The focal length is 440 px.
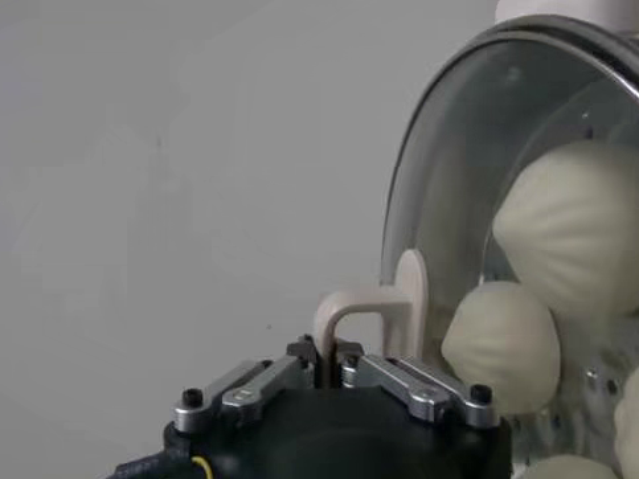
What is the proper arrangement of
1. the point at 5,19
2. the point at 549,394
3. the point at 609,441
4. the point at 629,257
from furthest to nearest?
1. the point at 5,19
2. the point at 549,394
3. the point at 609,441
4. the point at 629,257

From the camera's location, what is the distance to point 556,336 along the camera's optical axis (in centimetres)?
23.8

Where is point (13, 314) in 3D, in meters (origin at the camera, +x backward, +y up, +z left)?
(-0.518, -0.093, 0.380)

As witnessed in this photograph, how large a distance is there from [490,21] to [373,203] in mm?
262

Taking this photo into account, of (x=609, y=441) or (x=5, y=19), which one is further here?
(x=5, y=19)

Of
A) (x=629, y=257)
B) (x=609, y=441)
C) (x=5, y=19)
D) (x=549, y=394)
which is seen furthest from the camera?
(x=5, y=19)

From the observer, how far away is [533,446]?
0.866 feet

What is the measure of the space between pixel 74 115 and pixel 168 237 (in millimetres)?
184

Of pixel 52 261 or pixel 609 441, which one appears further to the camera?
pixel 52 261

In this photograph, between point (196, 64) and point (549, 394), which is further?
point (196, 64)

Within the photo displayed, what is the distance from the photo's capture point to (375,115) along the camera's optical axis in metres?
0.53

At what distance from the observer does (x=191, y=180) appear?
52.1 centimetres

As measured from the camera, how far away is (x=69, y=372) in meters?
0.53

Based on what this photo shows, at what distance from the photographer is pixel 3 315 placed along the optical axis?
0.52 meters

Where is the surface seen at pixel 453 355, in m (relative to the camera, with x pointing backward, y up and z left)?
(-0.266, -0.070, -0.081)

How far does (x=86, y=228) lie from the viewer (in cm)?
51.8

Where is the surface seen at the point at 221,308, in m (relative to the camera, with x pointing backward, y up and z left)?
(-0.535, -0.086, 0.122)

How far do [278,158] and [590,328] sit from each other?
0.39 m

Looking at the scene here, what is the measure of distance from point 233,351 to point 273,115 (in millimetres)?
294

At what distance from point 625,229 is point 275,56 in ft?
1.44

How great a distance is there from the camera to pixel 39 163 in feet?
1.67

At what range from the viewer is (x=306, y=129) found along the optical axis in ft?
1.73

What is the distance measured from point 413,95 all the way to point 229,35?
23.2cm
